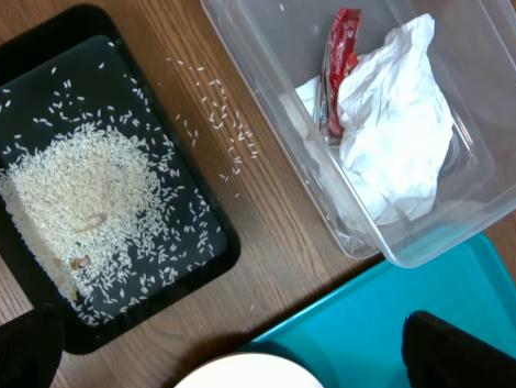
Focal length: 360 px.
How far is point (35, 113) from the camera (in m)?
0.34
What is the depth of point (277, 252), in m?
0.37
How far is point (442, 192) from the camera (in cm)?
37.5
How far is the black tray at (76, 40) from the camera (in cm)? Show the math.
Physical span ≈ 28.7 cm
Edges: (0, 47), (158, 311)
Span in the image = √((158 - 0)² + (311 - 47)²) = 308 px
Distance from the camera = focal length · physical span / span in the image = 360 · 28.7 / 308 = 33.5 cm
